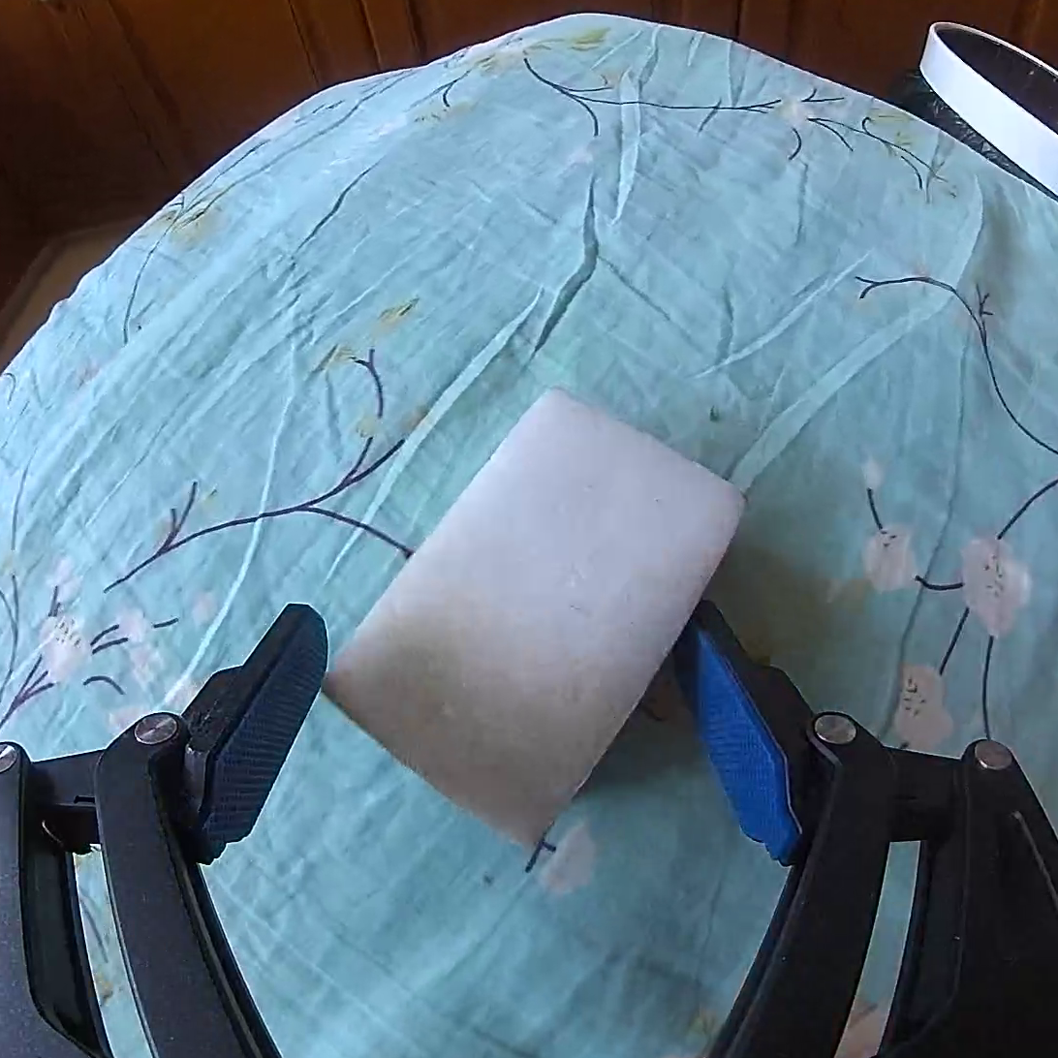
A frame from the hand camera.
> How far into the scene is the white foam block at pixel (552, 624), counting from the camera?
Roughly 10.0 cm.
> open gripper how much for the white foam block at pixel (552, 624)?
Somewhere near 4.8 cm.
